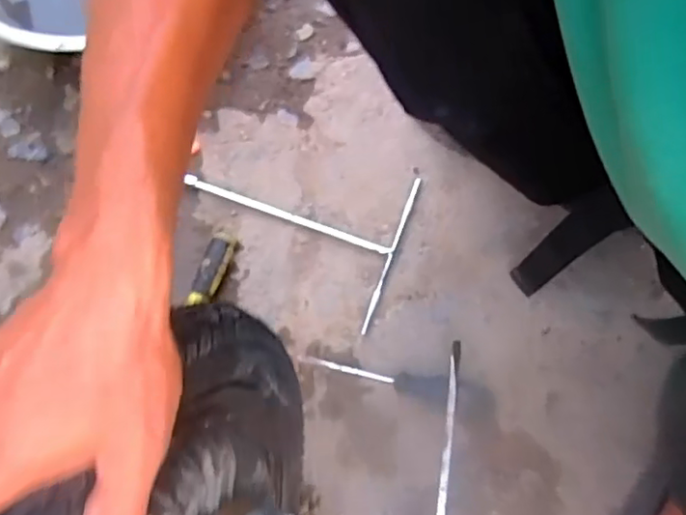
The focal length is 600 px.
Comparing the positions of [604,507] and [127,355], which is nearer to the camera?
[127,355]

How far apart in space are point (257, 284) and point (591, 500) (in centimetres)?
39.1

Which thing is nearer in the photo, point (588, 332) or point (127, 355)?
point (127, 355)

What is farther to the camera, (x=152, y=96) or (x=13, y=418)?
(x=152, y=96)

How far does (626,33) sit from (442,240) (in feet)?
1.419

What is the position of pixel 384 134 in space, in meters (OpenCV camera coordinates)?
(0.049, -0.148, 0.715)

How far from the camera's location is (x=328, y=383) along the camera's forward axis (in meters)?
0.610

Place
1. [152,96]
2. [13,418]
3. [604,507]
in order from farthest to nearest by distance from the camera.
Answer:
[604,507] → [152,96] → [13,418]

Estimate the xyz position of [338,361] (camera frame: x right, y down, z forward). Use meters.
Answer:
(-0.006, 0.105, 0.619)

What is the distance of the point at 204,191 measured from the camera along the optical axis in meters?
0.674

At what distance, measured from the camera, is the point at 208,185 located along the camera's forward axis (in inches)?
26.65

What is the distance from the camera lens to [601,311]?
2.090 ft

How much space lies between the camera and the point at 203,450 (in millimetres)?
368

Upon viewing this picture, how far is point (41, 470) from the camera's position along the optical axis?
0.820ft

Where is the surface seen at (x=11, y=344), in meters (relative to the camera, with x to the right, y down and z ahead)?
(-0.144, 0.037, 0.259)

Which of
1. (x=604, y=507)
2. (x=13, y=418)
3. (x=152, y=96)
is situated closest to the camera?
(x=13, y=418)

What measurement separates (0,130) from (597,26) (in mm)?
699

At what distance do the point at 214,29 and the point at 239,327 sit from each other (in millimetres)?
191

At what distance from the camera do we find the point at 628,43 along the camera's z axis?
0.246 m

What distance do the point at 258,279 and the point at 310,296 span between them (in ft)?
0.196

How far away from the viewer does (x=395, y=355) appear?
620 millimetres

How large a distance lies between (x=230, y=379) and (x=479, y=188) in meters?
0.404

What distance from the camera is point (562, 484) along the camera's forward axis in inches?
23.36
